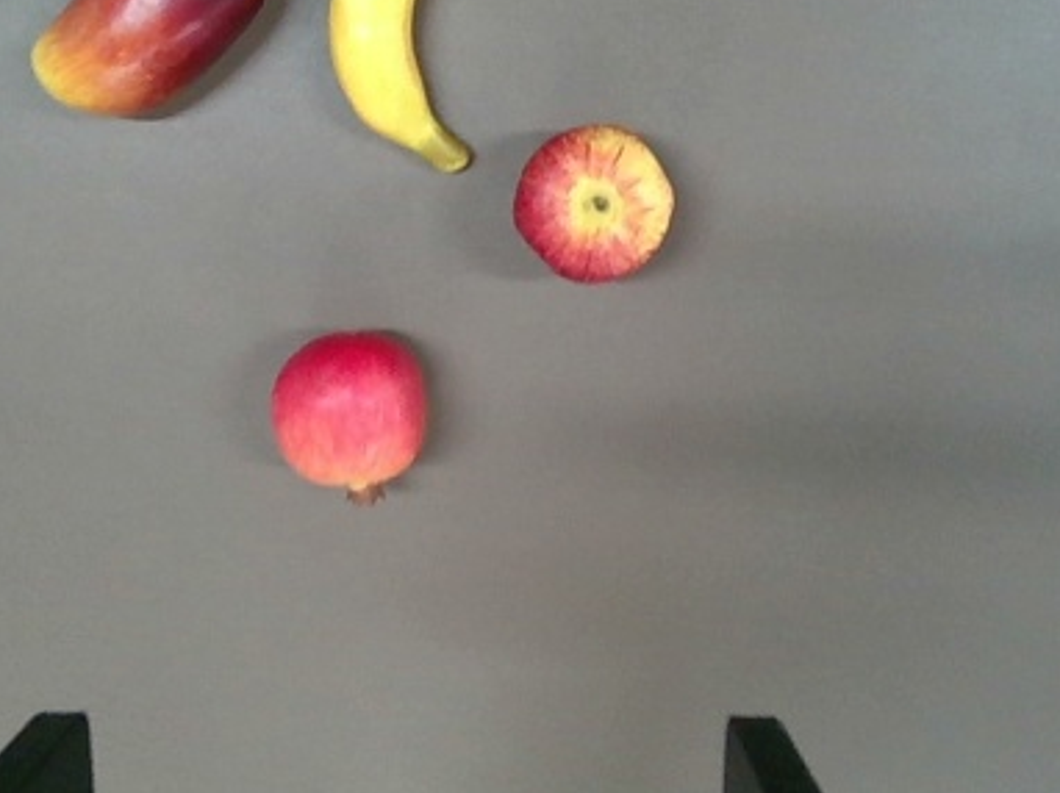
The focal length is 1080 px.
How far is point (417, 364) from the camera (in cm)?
57.4
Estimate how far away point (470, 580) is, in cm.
60.1
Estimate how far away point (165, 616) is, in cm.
61.8
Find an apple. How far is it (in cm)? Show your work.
Pixel: (592, 195)
Endpoints: (540, 147), (650, 257)
Apparent span = sqrt((650 - 540)^2 + (257 - 147)^2) = 156 px
True span ≈ 7.1 cm
Distance = focal length * true span / apparent span = 1080 * 7.1 / 156 = 49.2 cm
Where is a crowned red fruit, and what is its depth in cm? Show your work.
Pixel: (345, 403)
Endpoints: (273, 418), (425, 418)
Apparent span = 425 - 273 = 152 px
True span ≈ 7.4 cm
Distance = focal length * true span / apparent span = 1080 * 7.4 / 152 = 52.6 cm
